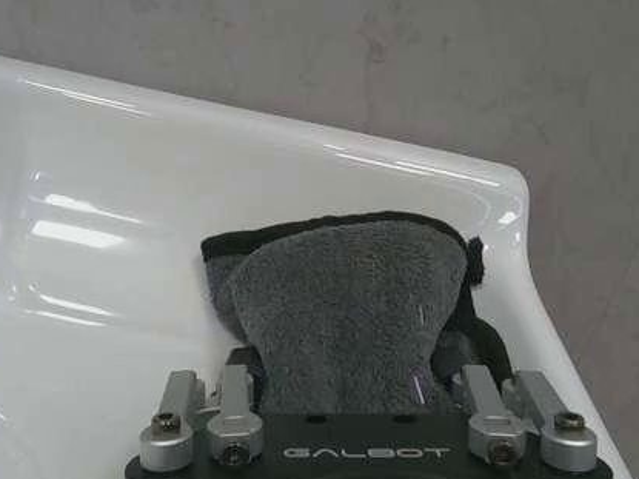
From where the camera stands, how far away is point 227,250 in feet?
0.74

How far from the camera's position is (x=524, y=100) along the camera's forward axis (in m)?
0.26

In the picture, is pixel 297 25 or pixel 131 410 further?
pixel 297 25

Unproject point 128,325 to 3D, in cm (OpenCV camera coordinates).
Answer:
(-7.1, 3.2, 22.3)

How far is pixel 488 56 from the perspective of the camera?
254 millimetres

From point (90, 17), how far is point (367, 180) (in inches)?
5.34

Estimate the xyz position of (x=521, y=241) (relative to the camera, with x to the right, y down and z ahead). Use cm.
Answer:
(8.3, 0.1, 24.8)

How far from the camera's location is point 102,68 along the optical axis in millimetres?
258

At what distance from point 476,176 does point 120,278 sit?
15.4 cm

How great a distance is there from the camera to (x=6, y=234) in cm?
23.8

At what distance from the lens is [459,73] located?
10.13 inches

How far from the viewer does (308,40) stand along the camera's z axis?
0.25m

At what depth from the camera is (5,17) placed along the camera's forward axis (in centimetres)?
24.8

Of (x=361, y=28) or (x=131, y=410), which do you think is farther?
(x=361, y=28)

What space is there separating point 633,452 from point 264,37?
324 millimetres

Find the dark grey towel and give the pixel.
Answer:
[347,313]

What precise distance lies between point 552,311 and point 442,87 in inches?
5.45
